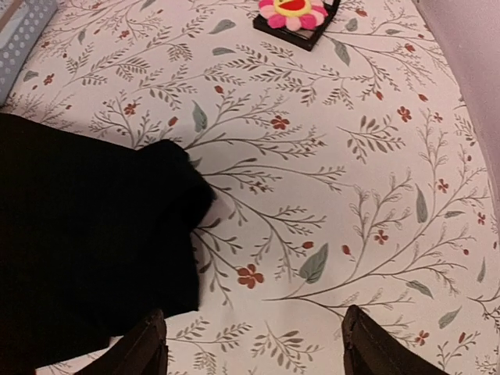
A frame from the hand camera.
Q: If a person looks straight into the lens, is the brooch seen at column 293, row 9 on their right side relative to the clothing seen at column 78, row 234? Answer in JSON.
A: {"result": "no"}
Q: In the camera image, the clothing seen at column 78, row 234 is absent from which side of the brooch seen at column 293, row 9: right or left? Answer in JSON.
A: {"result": "right"}
